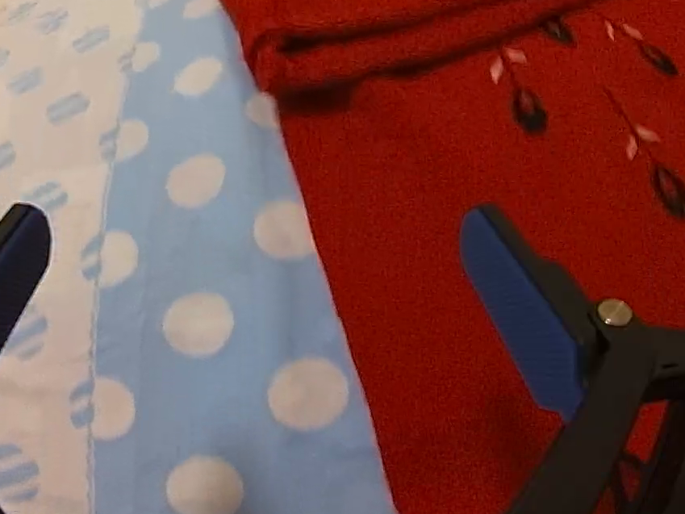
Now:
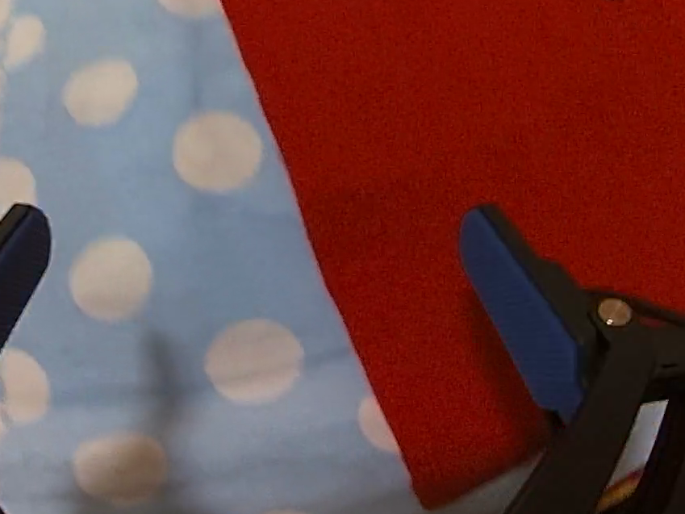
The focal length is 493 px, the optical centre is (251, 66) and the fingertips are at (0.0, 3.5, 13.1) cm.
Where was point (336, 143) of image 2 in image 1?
[415, 390]
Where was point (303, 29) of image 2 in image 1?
[393, 279]
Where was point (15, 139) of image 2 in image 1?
[113, 360]
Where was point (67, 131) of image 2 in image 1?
[165, 357]
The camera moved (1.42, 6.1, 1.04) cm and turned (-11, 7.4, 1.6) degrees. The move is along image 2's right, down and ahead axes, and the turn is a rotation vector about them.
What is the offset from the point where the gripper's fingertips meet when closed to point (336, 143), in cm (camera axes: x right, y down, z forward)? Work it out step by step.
Match in image 1: (415, 390)
Lens distortion: too large to triangulate
Depth by eye: about 15.6 cm
Right of the camera = (x - centre x) * depth / focal length = (336 - 251) * 15.6 / 493 = 2.7 cm
Down from the camera = (y - centre y) * depth / focal length = (143 - 66) * 15.6 / 493 = 2.4 cm
From the fingertips = (right, down, depth) - fingertips = (2.7, 2.4, 15.6) - (0.0, 3.5, 13.1) = (2.7, -1.1, 2.5) cm
Between the fingers? no
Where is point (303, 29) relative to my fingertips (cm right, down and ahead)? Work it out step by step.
Match in image 1: (393, 279)
Lens distortion: too large to triangulate
Depth by eye: about 18.2 cm
Right of the camera = (x - centre x) * depth / focal length = (303 - 251) * 18.2 / 493 = 1.9 cm
Down from the camera = (y - centre y) * depth / focal length = (29 - 66) * 18.2 / 493 = -1.4 cm
From the fingertips = (right, down, depth) - fingertips = (1.9, -1.4, 18.2) - (0.0, 3.5, 13.1) = (1.9, -4.9, 5.1) cm
Between the fingers? no
